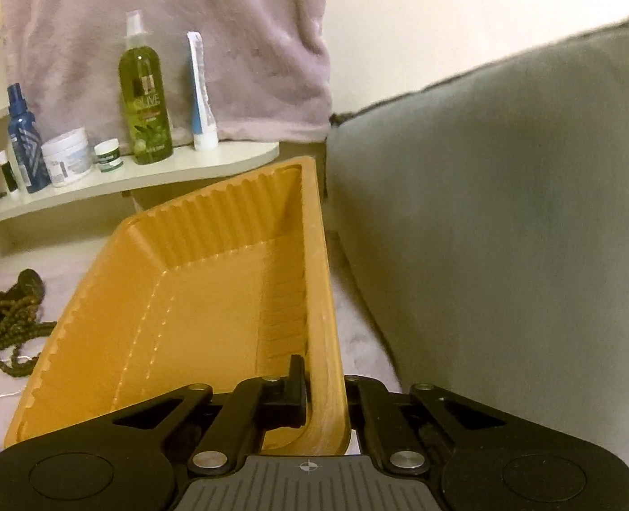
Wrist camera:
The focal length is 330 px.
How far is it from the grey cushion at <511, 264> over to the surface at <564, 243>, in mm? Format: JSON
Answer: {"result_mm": 31}
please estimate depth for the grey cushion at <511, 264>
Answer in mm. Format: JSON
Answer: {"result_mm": 149}
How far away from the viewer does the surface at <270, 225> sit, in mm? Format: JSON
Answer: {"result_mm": 286}
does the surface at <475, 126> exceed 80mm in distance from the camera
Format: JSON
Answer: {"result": true}
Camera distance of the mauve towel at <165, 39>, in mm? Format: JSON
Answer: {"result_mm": 285}
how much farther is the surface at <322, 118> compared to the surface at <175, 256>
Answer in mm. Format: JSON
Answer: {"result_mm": 79}
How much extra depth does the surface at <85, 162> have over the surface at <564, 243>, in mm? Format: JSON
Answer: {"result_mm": 194}
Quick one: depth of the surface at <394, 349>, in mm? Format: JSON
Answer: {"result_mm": 225}
